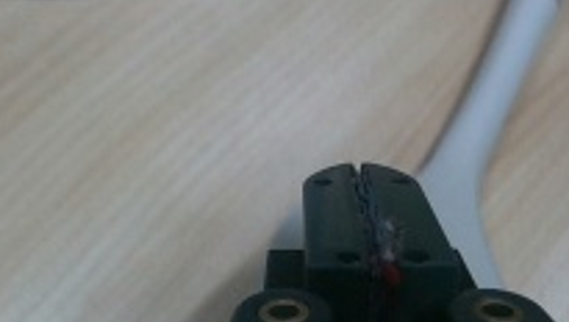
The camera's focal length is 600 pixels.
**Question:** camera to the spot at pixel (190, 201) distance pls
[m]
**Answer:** 0.168 metres

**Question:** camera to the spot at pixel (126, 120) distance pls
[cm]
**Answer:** 18.3 centimetres

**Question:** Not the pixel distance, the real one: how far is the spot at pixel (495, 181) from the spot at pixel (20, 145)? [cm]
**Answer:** 13.8 centimetres

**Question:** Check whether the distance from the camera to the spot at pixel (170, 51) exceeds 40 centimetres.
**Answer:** nope

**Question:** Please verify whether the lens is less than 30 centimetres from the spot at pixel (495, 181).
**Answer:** yep

